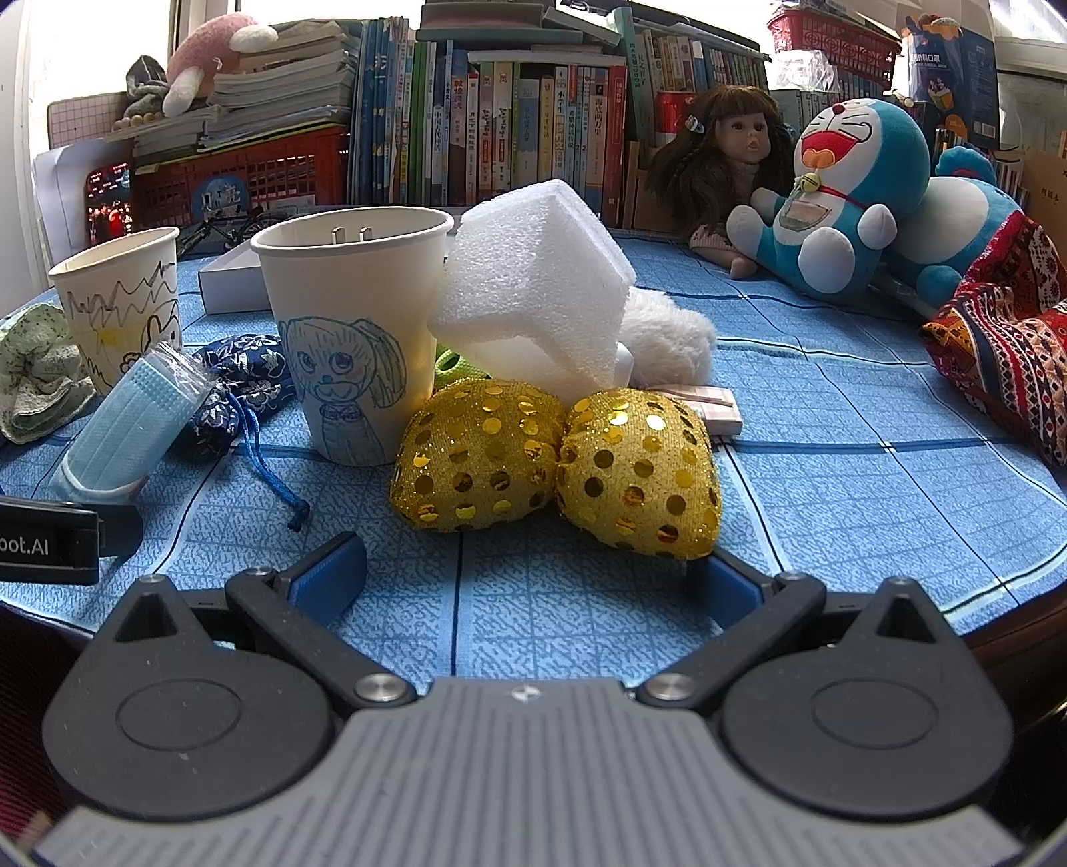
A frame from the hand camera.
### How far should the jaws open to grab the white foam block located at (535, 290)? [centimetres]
6.7 cm

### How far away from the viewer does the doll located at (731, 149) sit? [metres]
0.483 m

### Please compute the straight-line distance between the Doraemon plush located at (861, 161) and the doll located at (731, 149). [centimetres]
17.8 cm

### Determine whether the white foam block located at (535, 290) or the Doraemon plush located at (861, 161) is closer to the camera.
the white foam block

